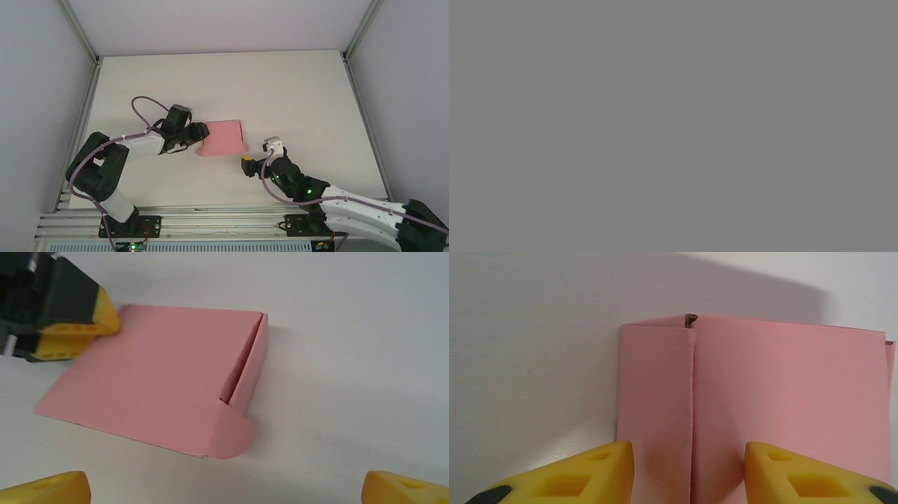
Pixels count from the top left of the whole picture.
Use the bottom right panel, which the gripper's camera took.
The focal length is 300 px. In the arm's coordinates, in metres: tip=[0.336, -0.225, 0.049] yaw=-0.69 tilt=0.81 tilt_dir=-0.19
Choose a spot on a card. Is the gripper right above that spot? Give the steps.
Card: at (689, 455)
Going straight down, the gripper lands at: (694, 456)
Offset right in the image ≈ -0.009 m
Offset up in the image ≈ 0.006 m
Image right, in the arm's axes = (cos(yaw), sin(yaw)) = (cos(-0.69), sin(-0.69)) = (0.771, -0.637)
Image up, in the arm's axes = (-sin(yaw), cos(yaw)) = (0.637, 0.771)
Move = offset right × image right + offset up × image up = -0.009 × (0.771, -0.637) + 0.006 × (0.637, 0.771) = (-0.003, 0.010) m
New position = tip + move = (0.336, -0.225) + (-0.003, 0.010) = (0.333, -0.215) m
Distance to move = √((-0.003)² + 0.010²) = 0.010 m
Lined up (within 0.02 m)? 0.010 < 0.02, so yes
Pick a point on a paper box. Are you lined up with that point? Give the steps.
Paper box: at (774, 400)
Going straight down, the gripper lands at: (694, 456)
Offset right in the image ≈ 0.024 m
Offset up in the image ≈ 0.016 m
Image right, in the arm's axes = (cos(yaw), sin(yaw)) = (cos(-0.69), sin(-0.69)) = (0.771, -0.637)
Image up, in the arm's axes = (-sin(yaw), cos(yaw)) = (0.637, 0.771)
Move = offset right × image right + offset up × image up = 0.024 × (0.771, -0.637) + 0.016 × (0.637, 0.771) = (0.029, -0.003) m
New position = tip + move = (0.336, -0.225) + (0.029, -0.003) = (0.365, -0.228) m
Distance to move = √(0.029² + (-0.003)²) = 0.029 m
Lined up (within 0.02 m)? 0.029 ≥ 0.02, so no
